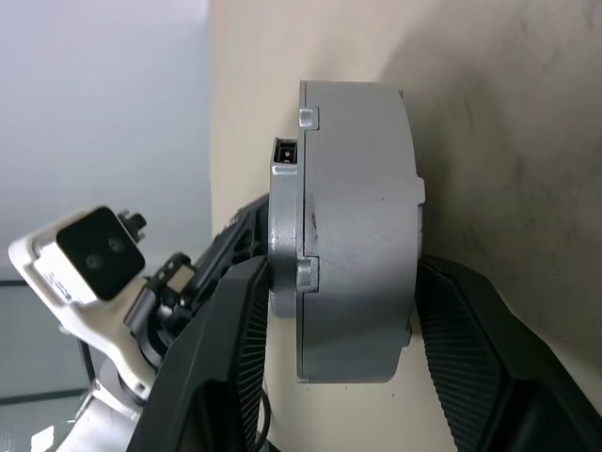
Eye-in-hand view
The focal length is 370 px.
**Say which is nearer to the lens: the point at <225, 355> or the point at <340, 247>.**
The point at <225, 355> is closer to the camera.

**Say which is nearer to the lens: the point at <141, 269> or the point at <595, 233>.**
The point at <595, 233> is closer to the camera.

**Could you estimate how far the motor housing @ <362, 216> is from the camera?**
Looks like 0.084 meters.

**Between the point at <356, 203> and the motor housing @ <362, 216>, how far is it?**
That's roughly 0.003 meters.

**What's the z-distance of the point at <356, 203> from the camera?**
0.084 meters or so.

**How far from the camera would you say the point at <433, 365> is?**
About 0.083 meters.

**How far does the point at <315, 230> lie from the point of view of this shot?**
0.084 meters, roughly.

